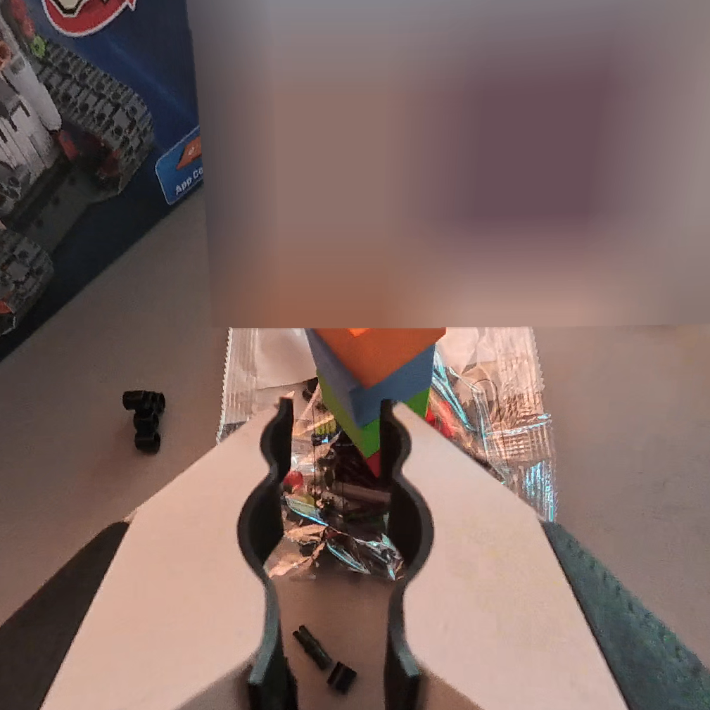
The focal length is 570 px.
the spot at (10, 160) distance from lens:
21.8 centimetres
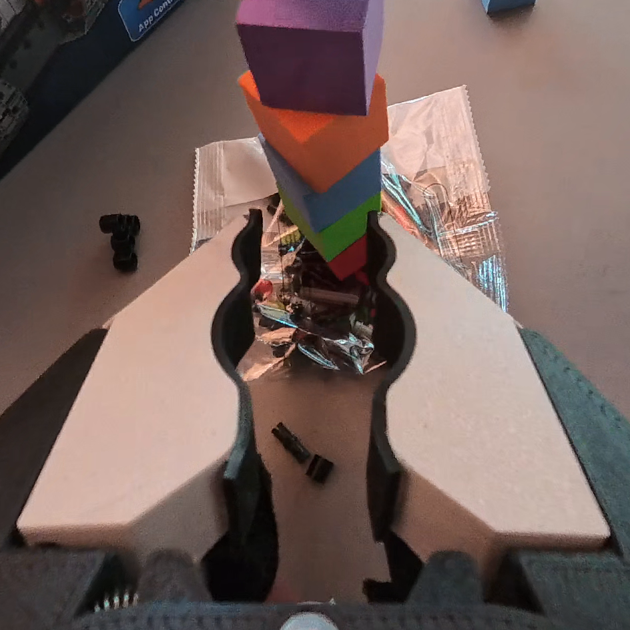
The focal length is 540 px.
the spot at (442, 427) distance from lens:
7.7 centimetres
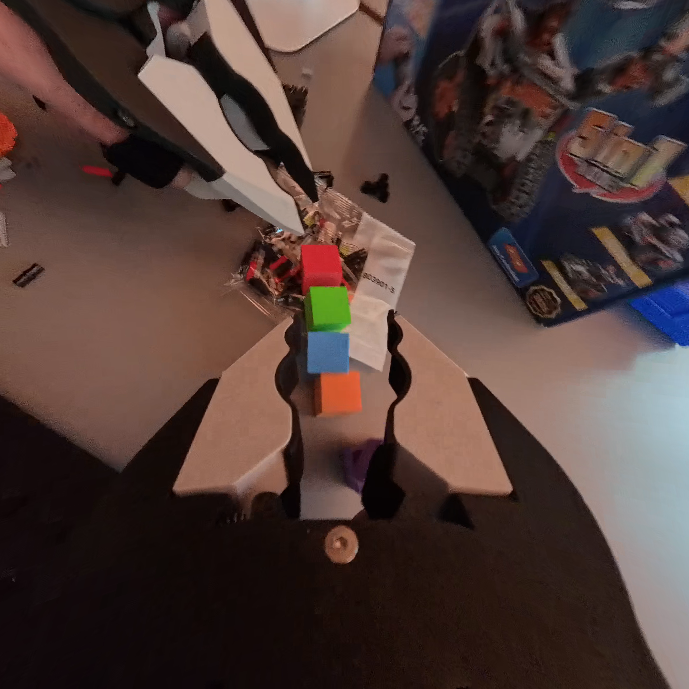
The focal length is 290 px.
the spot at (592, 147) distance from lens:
17.9 centimetres
